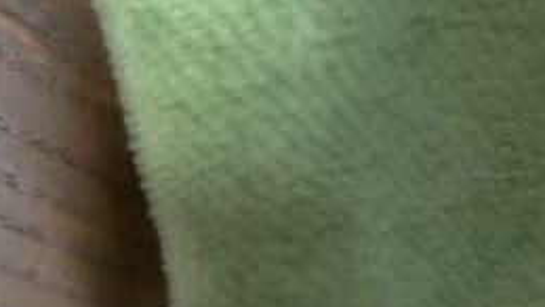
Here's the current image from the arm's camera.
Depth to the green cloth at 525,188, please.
3.3in or so.
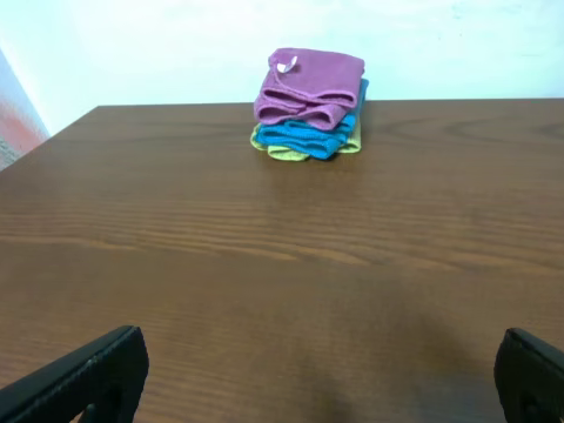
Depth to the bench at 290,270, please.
12.8in or so.
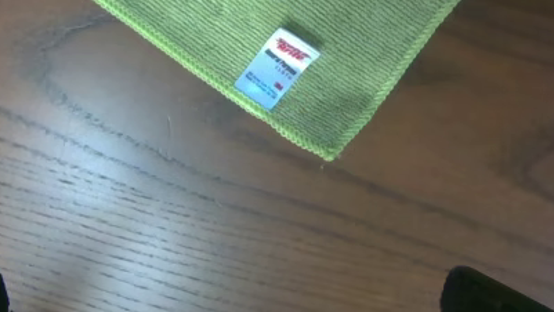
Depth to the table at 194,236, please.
9.2in or so.
